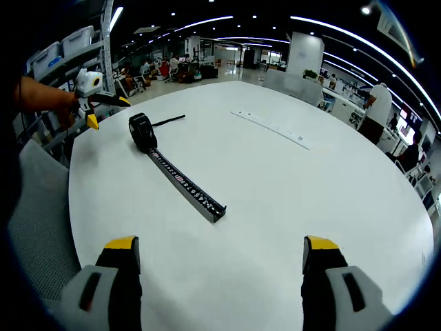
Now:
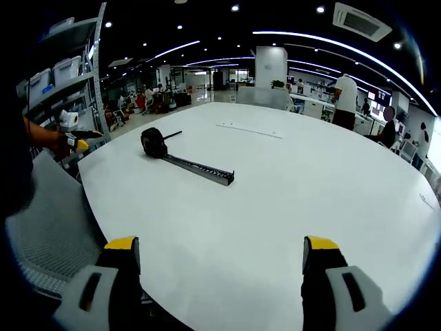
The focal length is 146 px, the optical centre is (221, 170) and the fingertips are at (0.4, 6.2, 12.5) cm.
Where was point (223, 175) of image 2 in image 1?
[211, 206]
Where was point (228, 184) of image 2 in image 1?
[215, 219]
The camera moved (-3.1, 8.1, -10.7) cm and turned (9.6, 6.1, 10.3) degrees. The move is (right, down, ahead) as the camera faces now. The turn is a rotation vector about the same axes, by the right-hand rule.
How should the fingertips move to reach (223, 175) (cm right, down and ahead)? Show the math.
Same point in image 1: (211, 206)
Lens distortion: small
Corrected for the turn = (211, 206) rotated by (-9.6, -6.1, -10.3) degrees = (204, 237)
Parallax in y = 237 − 175 = 62 px
Pixels from centre = 237 − 170 = 67 px
Depth = (focal length × move down − pixels from centre × move ahead) / parallax = (146 × 8.1 − 67 × (-10.7)) / 62 = (1182.6 − (-716.9)) / 62 = 1899.5 / 62 = 30.6 cm
Right of the camera = (x − centre x) × depth / focal length = (223 − 221) × 30.6 / 146 = 0.4 cm
Down from the camera = (y − centre y) × depth / focal length = (175 − 170) × 30.6 / 146 = 1.0 cm
From the fingertips = (right, down, depth) − fingertips = (0.4, 1.0, 30.6) − (0.4, 6.2, 12.5) = (0.0, -5.2, 18.1) cm
Between the fingers? no
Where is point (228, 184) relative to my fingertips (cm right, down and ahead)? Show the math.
Same point in image 1: (215, 219)
Lens distortion: small
Corrected for the turn = (215, 219) rotated by (-9.6, -6.1, -10.3) degrees = (210, 250)
Parallax in y = 250 − 184 = 66 px
Pixels from centre = 250 − 170 = 80 px
Depth = (focal length × move down − pixels from centre × move ahead) / parallax = (146 × 8.1 − 80 × (-10.7)) / 66 = (1182.6 − (-856)) / 66 = 2038.6 / 66 = 30.9 cm
Right of the camera ≈ 1.3 cm
Down from the camera ≈ 3.1 cm
From the fingertips = (right, down, depth) − fingertips = (1.3, 3.1, 30.9) − (0.4, 6.2, 12.5) = (0.9, -3.1, 18.4) cm
Between the fingers? no
